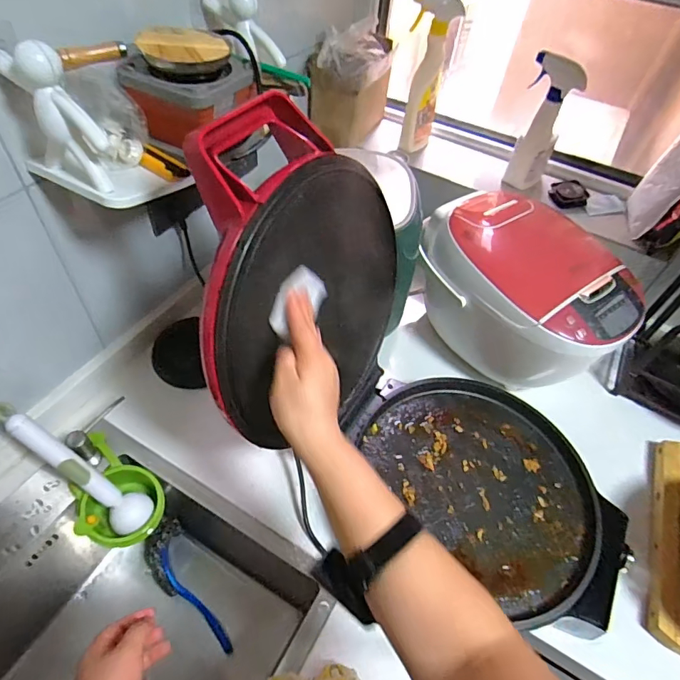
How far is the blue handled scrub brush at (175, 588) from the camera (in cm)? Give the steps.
Opposite edges: (166, 518), (226, 654)
Real size across the line of sight ≈ 23.8 cm
Apparent size = √((226 - 166)² + (654 - 518)²) = 149 px
Focal length ≈ 450 px
Depth = focal length × real size / apparent size = 450 × 23.8 / 149 = 71.9 cm
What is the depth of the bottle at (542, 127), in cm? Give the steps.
Opposite edges: (561, 55), (524, 190)
Real size across the line of sight ≈ 25.9 cm
Apparent size = √((561 - 524)² + (190 - 55)²) = 140 px
Depth = focal length × real size / apparent size = 450 × 25.9 / 140 = 83.2 cm
